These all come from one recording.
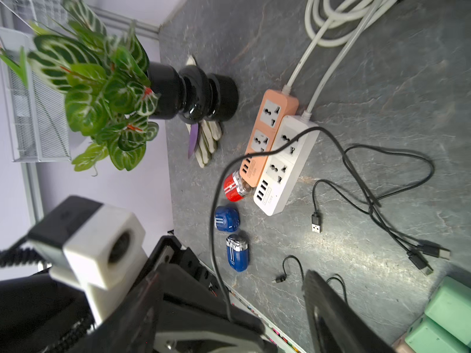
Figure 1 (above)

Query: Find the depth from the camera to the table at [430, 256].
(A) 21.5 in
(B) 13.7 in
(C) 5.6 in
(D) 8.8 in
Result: D
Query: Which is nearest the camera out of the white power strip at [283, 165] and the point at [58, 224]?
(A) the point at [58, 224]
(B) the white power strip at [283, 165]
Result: A
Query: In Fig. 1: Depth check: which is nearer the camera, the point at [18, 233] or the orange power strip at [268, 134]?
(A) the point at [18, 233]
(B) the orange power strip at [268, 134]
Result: B
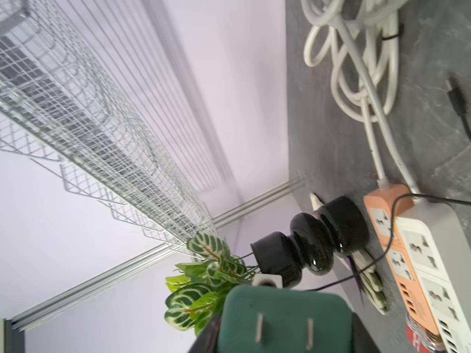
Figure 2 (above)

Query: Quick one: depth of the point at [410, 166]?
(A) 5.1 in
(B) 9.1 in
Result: B
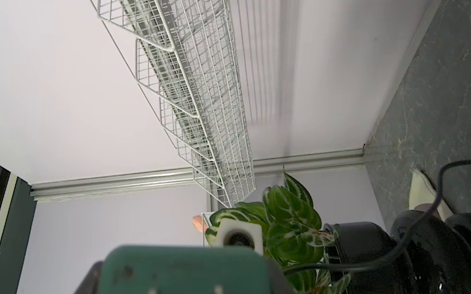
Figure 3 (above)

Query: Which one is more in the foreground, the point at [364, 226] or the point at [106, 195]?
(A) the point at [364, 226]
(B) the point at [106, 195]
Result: A
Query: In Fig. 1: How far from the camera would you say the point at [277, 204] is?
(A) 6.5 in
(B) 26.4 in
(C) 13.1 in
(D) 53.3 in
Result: C
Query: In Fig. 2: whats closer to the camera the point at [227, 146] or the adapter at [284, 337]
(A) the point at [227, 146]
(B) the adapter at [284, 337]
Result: B
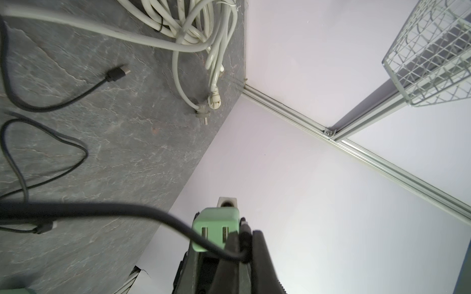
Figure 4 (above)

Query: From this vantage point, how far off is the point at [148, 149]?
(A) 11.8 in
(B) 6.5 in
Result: A
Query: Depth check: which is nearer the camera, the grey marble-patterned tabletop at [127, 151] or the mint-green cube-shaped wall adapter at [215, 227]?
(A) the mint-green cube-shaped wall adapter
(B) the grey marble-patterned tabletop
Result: A
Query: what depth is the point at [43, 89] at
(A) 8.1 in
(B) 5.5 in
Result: B
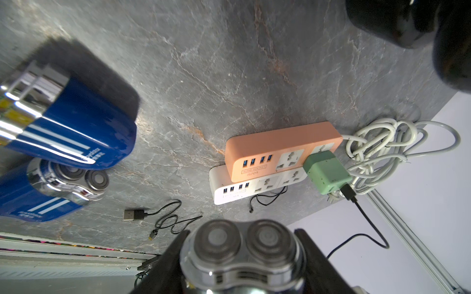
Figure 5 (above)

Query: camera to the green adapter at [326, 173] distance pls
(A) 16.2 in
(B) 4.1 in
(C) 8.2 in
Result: C
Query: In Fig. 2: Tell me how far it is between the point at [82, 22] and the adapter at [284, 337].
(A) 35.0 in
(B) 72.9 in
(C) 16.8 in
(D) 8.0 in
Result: C
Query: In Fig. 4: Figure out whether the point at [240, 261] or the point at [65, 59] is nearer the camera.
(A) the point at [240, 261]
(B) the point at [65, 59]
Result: A
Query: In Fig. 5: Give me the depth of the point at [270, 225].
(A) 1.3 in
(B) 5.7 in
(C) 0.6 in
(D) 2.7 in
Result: D
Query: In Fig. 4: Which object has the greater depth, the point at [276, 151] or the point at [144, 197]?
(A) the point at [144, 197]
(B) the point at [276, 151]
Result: B
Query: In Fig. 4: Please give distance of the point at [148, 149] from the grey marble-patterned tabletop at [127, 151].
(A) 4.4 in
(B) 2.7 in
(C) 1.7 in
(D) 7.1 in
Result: C
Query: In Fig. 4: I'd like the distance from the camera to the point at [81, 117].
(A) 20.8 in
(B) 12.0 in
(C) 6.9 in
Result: C
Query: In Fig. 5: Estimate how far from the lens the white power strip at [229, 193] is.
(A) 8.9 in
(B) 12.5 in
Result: A
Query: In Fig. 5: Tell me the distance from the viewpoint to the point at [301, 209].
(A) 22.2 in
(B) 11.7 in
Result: A
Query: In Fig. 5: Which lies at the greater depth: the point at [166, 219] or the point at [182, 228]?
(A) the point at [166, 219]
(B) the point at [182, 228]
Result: B
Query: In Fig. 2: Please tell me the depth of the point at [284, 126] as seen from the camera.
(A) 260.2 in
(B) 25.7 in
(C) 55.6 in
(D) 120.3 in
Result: B
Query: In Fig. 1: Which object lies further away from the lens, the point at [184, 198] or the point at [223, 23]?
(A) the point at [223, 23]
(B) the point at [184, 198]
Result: B
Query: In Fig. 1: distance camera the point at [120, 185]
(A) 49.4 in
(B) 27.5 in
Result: B
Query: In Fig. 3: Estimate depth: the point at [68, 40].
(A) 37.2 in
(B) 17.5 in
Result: B
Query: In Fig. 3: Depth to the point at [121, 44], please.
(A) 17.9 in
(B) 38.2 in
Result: A
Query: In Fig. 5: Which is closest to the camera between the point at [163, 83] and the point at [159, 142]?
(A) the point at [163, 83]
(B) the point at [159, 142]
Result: A
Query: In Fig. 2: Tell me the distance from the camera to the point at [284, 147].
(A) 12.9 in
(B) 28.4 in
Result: B
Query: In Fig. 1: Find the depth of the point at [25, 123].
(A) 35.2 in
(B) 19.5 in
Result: B
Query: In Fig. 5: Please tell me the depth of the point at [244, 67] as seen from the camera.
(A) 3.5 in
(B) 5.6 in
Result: B
